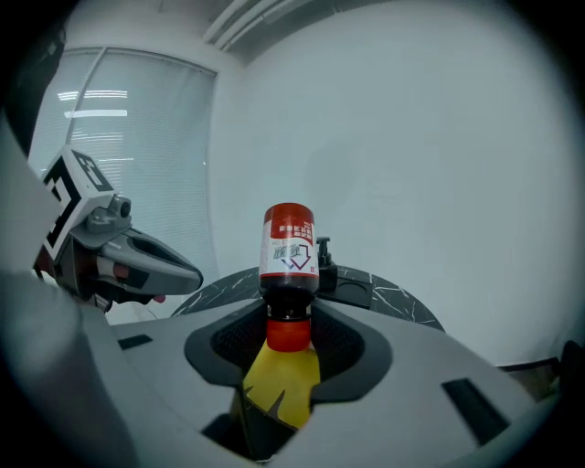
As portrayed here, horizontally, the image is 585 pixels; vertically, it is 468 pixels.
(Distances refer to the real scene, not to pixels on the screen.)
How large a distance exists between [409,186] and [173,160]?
143.9 centimetres

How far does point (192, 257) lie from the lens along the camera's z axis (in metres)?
0.958

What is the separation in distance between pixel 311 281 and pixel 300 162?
76.9 centimetres

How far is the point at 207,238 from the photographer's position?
104.8cm

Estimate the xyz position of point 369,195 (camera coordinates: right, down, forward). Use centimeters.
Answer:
(37.1, -17.6, 60.0)

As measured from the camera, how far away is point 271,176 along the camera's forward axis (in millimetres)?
822

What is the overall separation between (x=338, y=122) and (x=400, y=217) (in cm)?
57.7

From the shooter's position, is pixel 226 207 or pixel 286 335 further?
pixel 226 207

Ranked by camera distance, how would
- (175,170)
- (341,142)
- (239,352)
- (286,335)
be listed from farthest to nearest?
(175,170)
(341,142)
(286,335)
(239,352)

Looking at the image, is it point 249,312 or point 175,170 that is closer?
point 249,312

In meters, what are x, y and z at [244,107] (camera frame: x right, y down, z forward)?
(-0.371, -0.968, 0.824)

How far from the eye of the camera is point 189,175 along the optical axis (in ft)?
2.849

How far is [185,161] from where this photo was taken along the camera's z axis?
32.17 inches

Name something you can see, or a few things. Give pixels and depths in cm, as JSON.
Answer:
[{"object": "small bottle", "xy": [289, 252], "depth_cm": 10.2}]

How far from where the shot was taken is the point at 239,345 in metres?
0.066

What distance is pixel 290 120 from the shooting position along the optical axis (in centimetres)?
71.4

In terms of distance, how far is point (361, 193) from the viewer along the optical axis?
621 mm

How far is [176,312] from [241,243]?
2.249 feet
